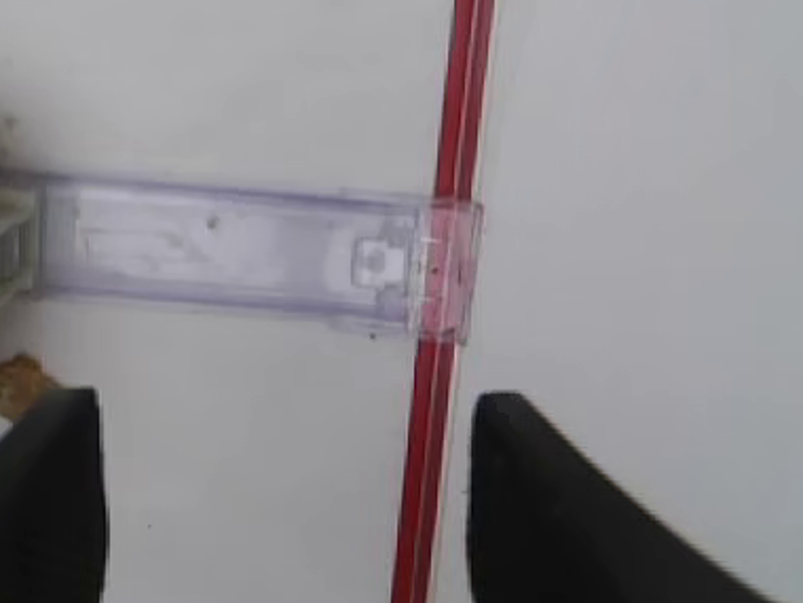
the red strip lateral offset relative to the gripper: 1.5 inches to the right
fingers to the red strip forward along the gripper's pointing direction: 5.6 inches
